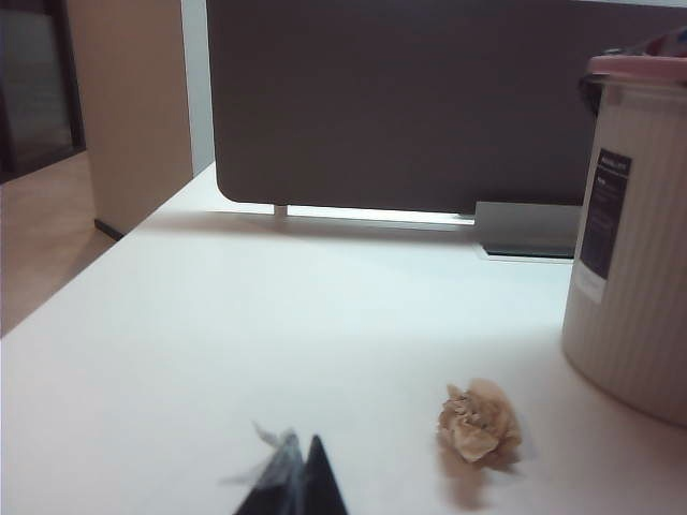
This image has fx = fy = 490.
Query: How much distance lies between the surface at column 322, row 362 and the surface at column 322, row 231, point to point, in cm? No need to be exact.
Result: I'd say 35 cm.
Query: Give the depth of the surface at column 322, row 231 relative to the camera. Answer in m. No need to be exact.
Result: I'd estimate 0.76 m.
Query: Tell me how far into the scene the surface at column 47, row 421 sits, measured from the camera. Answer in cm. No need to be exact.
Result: 35 cm, roughly.
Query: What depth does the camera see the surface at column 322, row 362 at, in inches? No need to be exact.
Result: Around 17 in.
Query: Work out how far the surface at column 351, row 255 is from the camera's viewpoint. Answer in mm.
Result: 675 mm from the camera.
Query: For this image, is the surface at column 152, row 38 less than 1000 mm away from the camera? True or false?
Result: false
